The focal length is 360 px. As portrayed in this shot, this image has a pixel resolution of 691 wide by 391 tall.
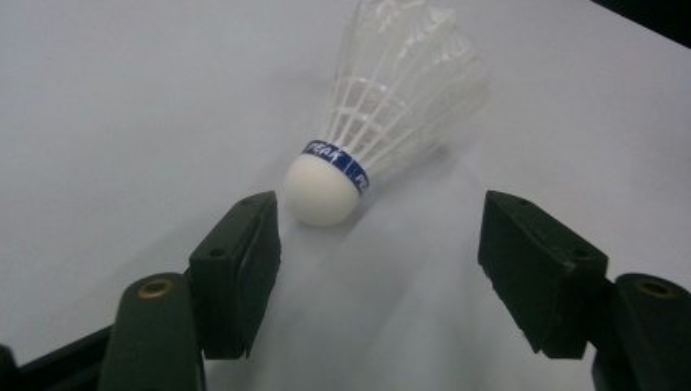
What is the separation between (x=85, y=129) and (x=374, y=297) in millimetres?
117

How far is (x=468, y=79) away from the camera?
124 mm

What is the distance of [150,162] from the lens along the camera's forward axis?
0.409 feet

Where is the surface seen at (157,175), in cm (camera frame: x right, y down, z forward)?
(-6.6, -0.7, 12.2)

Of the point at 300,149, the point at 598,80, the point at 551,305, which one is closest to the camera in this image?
the point at 551,305

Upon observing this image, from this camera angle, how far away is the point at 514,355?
0.116 metres

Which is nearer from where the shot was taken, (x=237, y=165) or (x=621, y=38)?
(x=237, y=165)

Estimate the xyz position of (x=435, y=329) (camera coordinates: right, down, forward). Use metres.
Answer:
(0.029, 0.044, 0.115)

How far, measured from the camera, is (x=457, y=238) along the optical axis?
13.7 centimetres

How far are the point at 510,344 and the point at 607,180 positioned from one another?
0.114 meters

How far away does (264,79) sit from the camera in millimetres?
161

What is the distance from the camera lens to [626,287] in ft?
0.206

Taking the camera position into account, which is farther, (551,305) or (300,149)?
(300,149)

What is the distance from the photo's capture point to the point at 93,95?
0.440 feet

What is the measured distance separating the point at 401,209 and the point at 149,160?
0.094m

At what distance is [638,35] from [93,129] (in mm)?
386

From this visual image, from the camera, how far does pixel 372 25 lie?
0.123m

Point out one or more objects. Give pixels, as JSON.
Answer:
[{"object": "blue band", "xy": [338, 163]}]
